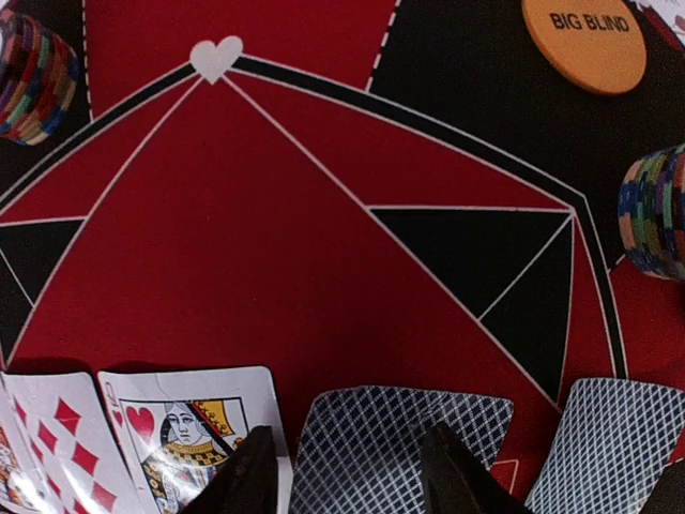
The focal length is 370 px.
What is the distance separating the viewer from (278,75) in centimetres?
9.0

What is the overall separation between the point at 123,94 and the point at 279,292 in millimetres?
78

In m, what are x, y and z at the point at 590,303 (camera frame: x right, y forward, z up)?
(0.073, 0.090, -0.014)

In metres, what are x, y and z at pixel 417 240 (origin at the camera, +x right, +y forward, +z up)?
(0.019, 0.091, 0.004)

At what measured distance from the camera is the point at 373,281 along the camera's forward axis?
0.092 metres

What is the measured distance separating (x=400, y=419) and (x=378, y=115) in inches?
3.18

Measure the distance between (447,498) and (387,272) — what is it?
0.187 feet

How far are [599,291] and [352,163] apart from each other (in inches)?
3.20

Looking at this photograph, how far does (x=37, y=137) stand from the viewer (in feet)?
0.294

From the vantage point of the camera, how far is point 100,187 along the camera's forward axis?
0.304ft

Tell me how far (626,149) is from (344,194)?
0.295ft

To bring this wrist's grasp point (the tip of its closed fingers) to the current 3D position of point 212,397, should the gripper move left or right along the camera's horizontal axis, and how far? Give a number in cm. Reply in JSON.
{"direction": "left", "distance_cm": 3.8}

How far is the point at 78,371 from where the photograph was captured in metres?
0.096

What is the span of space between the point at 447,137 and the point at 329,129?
0.031 meters

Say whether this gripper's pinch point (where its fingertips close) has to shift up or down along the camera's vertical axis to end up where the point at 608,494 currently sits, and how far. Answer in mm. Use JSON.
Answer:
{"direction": "down", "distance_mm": 33}

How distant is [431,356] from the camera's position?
0.303 feet

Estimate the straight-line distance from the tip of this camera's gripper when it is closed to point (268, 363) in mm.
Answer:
32

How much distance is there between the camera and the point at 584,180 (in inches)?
3.48

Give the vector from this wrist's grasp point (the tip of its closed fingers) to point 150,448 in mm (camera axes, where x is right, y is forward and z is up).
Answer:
(-63, 1, -9)

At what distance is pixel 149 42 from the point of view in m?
0.090

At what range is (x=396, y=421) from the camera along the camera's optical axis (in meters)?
0.091

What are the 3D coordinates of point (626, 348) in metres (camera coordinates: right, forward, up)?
(0.091, 0.090, -0.030)
